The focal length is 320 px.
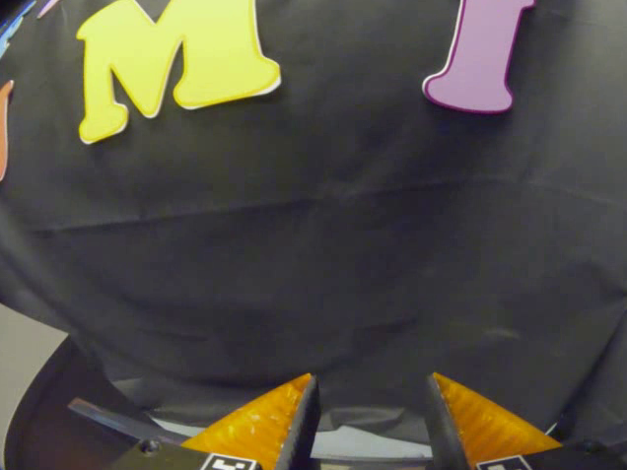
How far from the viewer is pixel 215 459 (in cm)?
6.5

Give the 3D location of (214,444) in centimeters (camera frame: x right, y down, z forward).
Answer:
(-3.8, 7.7, 7.9)

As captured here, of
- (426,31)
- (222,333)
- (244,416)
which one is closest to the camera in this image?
(244,416)

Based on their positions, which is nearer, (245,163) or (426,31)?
(426,31)

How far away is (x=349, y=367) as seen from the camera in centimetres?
55.3

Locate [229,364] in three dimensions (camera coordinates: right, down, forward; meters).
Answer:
(-0.190, 0.301, 0.601)

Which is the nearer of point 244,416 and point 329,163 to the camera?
point 244,416

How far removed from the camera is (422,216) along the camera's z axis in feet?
1.284

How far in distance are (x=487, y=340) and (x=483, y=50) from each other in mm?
514

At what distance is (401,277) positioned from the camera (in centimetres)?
43.9

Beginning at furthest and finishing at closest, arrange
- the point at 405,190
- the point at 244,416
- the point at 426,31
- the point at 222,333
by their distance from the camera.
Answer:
the point at 222,333, the point at 405,190, the point at 426,31, the point at 244,416

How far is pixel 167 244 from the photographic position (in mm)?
458

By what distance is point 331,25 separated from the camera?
277 millimetres

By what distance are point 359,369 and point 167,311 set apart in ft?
1.272

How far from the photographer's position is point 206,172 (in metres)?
0.391

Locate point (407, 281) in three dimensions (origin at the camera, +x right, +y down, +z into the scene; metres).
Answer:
(0.135, 0.077, 0.441)

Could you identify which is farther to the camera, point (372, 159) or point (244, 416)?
point (372, 159)

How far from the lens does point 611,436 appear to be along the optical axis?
0.268 metres

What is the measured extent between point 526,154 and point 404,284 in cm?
27.3

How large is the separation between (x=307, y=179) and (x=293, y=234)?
0.088 m

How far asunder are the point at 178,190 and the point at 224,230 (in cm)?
9.2

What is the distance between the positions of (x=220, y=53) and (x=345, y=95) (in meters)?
0.163

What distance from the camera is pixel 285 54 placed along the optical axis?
0.302 metres
